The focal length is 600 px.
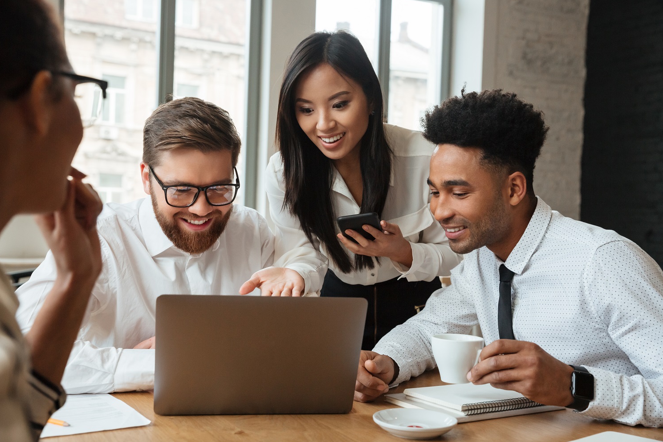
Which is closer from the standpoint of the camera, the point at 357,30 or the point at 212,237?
the point at 212,237

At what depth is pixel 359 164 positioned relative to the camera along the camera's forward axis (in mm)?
2394

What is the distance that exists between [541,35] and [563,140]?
0.92 meters

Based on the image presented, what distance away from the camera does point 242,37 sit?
174 inches

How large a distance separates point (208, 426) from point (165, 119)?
46.4 inches

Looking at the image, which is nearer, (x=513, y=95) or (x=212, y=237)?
(x=513, y=95)

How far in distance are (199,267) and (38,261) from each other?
218cm

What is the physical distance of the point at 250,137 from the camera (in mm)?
4403

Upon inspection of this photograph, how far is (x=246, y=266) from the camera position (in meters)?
2.19

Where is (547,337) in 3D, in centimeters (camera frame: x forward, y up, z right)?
(154, -30, 55)

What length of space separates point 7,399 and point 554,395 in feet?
3.45

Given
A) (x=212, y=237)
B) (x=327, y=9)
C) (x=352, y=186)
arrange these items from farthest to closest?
(x=327, y=9) → (x=352, y=186) → (x=212, y=237)

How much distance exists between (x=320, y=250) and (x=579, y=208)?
3784mm

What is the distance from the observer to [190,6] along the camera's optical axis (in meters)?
4.29

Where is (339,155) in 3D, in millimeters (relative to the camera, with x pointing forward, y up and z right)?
(2221, 241, 30)

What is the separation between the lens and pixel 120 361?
1401 mm

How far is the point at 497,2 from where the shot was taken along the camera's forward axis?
4.97m

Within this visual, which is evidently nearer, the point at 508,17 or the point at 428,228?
the point at 428,228

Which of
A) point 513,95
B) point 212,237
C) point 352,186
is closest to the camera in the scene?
point 513,95

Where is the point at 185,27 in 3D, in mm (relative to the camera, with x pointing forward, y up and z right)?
(4291, 1374, -1041)

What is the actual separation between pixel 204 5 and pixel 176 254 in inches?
112

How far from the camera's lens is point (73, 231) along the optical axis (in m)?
0.86

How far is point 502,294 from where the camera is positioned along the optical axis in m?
1.63
